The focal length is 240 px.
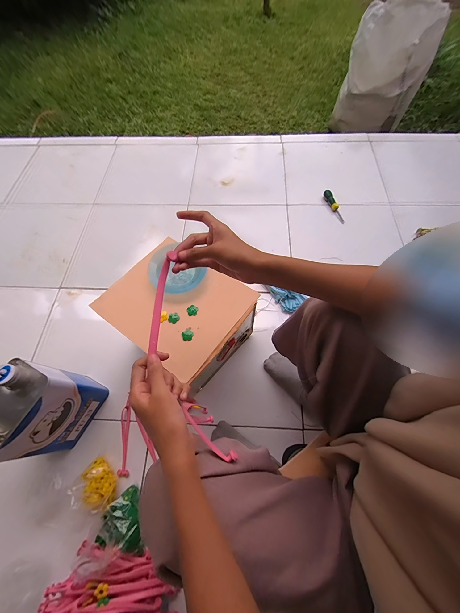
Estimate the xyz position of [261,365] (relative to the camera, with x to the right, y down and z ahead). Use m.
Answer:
(0.090, 0.168, 0.683)

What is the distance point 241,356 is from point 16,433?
0.511 meters

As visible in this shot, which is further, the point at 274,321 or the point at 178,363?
the point at 274,321

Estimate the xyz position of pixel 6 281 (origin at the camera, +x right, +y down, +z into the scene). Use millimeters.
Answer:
(-751, -83, 809)

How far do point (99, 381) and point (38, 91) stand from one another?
2.086 m

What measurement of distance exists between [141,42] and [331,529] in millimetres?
3031

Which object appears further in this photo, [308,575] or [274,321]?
[274,321]

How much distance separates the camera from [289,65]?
5.802 ft

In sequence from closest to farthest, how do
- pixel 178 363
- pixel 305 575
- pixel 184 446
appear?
1. pixel 184 446
2. pixel 305 575
3. pixel 178 363

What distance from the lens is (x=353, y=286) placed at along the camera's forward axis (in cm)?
31.7

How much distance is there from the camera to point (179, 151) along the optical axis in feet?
3.729

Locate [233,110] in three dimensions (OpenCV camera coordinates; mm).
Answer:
(21, -1278, 1577)

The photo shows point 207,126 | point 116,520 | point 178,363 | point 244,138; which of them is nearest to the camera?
point 178,363

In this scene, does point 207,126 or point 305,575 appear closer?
point 305,575

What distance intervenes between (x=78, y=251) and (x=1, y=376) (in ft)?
1.852

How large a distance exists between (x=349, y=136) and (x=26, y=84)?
216.1 cm

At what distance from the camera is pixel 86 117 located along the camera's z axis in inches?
61.41

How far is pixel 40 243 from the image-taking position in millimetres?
890

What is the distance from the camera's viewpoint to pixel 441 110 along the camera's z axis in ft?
4.661

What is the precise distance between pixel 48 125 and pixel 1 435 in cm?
188.7

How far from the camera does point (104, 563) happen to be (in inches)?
19.21

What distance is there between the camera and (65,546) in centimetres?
53.9

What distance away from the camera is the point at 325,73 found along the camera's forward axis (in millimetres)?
1699
